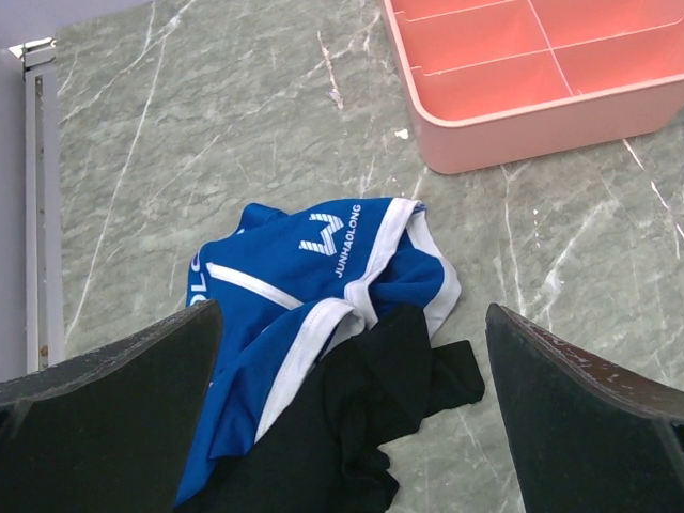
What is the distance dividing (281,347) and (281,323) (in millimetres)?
16

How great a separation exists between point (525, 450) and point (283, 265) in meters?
0.257

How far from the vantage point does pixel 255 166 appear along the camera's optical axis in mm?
428

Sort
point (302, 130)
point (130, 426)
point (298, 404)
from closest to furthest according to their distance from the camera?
point (130, 426) → point (298, 404) → point (302, 130)

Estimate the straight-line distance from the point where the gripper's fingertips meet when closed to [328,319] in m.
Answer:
0.144

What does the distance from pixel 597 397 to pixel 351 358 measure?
229 millimetres

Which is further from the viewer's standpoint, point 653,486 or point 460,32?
point 460,32

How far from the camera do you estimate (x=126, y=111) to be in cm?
47.5

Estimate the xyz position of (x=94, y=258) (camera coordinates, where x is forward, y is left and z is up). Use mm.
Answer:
(417, 216, -1)

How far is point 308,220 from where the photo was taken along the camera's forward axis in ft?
1.198

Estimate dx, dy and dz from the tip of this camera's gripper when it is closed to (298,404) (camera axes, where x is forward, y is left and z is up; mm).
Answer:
(144, 30, -75)

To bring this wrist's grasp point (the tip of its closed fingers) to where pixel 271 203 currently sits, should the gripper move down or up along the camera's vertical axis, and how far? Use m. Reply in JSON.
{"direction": "up", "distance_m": 0.065}

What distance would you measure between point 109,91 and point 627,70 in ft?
1.629

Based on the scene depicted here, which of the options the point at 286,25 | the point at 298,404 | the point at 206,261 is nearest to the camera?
the point at 298,404

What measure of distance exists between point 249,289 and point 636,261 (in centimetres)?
29.7

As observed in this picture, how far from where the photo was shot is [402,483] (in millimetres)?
314

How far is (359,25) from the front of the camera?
476mm

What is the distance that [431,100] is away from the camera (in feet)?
1.232

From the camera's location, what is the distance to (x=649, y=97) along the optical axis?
0.324m

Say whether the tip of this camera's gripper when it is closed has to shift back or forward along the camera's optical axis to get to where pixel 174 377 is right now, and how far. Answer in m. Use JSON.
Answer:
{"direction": "back", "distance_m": 0.033}

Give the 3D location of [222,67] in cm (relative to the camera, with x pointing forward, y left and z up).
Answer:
(47.9, 12.1, 19.3)

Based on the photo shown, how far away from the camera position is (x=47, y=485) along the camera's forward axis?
7.3cm

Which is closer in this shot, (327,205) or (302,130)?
(327,205)

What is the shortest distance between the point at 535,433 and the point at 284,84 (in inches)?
16.80

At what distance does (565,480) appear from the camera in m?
0.085

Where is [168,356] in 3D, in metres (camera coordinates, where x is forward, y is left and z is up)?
(0.114, 0.042, -0.024)

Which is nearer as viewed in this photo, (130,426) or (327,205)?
(130,426)
